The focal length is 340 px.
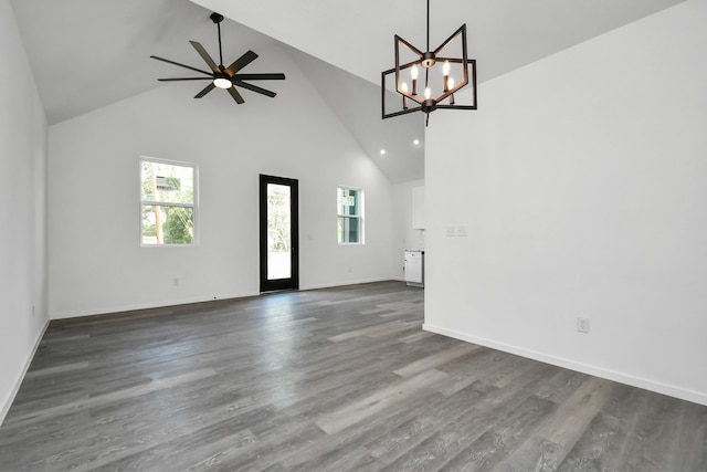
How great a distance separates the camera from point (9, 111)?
218 centimetres

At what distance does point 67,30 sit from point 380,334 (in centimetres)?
382

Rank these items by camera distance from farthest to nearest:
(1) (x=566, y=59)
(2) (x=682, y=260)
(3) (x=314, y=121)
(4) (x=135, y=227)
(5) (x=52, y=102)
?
1. (3) (x=314, y=121)
2. (4) (x=135, y=227)
3. (5) (x=52, y=102)
4. (1) (x=566, y=59)
5. (2) (x=682, y=260)

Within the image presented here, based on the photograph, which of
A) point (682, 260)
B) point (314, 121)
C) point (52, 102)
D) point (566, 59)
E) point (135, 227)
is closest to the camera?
point (682, 260)

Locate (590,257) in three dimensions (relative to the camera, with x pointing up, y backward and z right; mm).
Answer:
(-167, -2691, 1884)

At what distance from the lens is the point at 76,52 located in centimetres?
291

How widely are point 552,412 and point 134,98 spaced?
619cm

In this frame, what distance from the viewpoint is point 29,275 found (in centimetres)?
299

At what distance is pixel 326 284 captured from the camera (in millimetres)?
7375

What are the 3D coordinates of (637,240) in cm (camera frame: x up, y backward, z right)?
(-3, -247, 207)

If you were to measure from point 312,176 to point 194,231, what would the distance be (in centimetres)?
263

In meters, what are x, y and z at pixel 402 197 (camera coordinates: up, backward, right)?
(0.98, -8.62, 1.25)

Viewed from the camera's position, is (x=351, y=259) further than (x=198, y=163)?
Yes

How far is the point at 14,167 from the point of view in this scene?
2.37 m

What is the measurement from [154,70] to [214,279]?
10.6ft

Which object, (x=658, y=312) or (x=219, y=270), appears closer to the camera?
(x=658, y=312)

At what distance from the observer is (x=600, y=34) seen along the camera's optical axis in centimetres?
262

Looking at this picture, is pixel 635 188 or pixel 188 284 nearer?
pixel 635 188

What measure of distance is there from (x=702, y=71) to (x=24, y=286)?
17.2 feet

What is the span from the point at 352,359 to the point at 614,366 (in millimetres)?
2034

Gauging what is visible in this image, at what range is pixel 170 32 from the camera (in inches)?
133

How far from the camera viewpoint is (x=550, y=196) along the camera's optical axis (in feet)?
9.57

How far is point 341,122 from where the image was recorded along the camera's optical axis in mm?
7703
